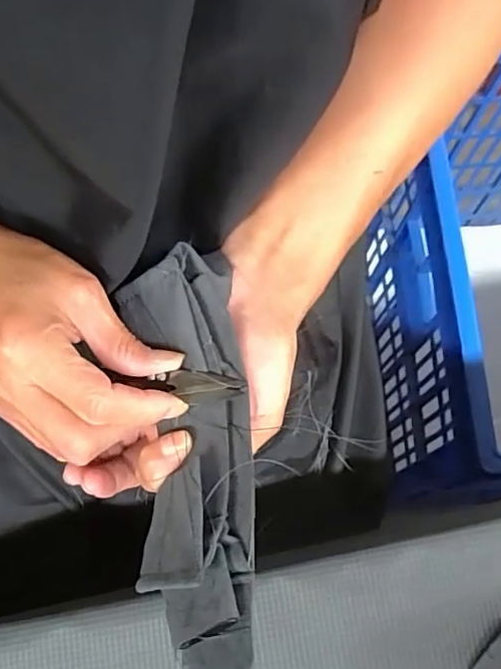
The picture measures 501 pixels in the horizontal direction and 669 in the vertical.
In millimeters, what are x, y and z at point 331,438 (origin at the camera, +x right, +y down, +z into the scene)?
(60, 83, 427)

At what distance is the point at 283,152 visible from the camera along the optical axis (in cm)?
24.7

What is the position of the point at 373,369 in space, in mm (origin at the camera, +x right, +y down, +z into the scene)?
(96, 34, 464)

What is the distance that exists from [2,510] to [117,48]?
0.345 metres

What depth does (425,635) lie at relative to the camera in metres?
0.289

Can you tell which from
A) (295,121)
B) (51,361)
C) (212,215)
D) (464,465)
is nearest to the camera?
(51,361)

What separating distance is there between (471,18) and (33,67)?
211 millimetres

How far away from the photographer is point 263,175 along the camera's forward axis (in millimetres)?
257

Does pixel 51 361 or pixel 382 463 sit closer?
pixel 51 361

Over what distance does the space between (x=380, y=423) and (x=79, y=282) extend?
0.289 m

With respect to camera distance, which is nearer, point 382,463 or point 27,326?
point 27,326

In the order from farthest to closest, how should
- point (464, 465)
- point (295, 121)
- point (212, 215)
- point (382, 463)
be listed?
1. point (464, 465)
2. point (382, 463)
3. point (212, 215)
4. point (295, 121)

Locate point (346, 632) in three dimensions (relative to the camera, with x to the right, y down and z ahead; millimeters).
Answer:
(53, 163, 286)

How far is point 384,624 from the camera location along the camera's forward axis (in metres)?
0.289

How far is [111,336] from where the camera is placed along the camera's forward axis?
244 millimetres

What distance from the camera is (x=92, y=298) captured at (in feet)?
0.794

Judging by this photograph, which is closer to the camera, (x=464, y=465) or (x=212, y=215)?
(x=212, y=215)

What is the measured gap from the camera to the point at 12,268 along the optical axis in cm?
23.2

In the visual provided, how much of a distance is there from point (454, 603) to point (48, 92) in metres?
0.302

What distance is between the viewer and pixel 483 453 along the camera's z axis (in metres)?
0.642

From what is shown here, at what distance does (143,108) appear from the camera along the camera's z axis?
0.180 meters

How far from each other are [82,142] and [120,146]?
0.042 feet

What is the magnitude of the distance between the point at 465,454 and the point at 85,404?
1.944ft
